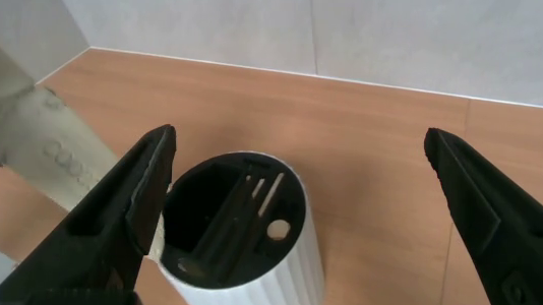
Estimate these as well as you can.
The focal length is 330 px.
The wooden desk at (391, 145) and the surface at (53, 33): distance?
A: 53.4 cm B: 29.2 cm C: 97.6 cm D: 16.0 cm
C
Between the surface at (97, 66) and the wooden desk at (391, 145), which is at greater depth?
A: the wooden desk at (391, 145) B: the surface at (97, 66)
B
the depth at the surface at (240, 41)?
A: 16.6 cm B: 78.3 cm C: 36.0 cm
B
Let me check the distance from the pale tiled wall at (413, 23) to the surface at (387, 275).
A: 79.4 cm B: 23.0 cm C: 42.7 cm
C
For this photo, is the pale tiled wall at (413, 23) or the white ribbed holder at (258, 273) closer to the camera?
A: the white ribbed holder B: the pale tiled wall
A
